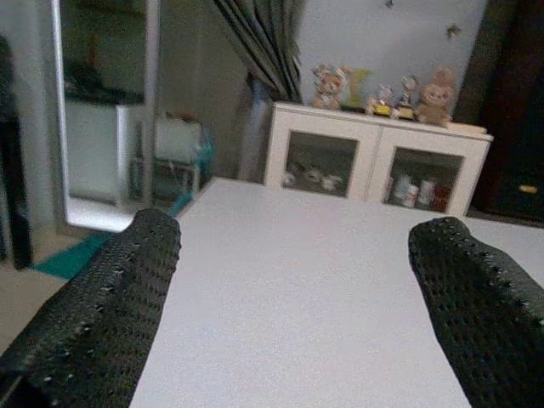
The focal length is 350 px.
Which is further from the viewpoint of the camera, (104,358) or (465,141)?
(465,141)

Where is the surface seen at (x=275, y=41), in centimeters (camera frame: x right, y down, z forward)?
(1.5, -60.8, 130.5)

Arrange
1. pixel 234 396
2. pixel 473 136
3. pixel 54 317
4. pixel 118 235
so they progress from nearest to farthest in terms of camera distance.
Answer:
1. pixel 54 317
2. pixel 118 235
3. pixel 234 396
4. pixel 473 136

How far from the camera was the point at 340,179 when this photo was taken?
1.182 meters

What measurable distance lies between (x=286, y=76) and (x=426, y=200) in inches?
27.90

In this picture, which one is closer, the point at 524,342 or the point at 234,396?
the point at 524,342

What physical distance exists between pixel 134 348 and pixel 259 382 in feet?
0.724

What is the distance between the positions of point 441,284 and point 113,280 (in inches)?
2.97

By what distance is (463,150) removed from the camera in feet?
3.592

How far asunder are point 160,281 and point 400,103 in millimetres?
1434

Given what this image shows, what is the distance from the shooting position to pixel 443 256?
0.086 m

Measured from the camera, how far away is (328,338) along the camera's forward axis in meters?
0.324

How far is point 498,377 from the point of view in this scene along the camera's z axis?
0.216 ft

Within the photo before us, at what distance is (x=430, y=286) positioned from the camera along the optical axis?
0.297 feet

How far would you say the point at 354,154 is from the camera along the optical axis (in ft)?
3.718

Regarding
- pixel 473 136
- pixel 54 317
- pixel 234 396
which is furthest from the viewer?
pixel 473 136

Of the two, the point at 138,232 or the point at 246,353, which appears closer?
the point at 138,232

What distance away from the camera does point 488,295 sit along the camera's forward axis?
69 millimetres

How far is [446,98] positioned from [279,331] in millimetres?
1297

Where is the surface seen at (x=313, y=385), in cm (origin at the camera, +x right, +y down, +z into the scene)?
(3.2, 14.4, 26.8)

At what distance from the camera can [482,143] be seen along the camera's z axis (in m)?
1.085

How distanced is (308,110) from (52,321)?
1.079 m

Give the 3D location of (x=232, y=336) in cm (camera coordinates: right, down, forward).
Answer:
(-3.6, 12.3, 31.0)
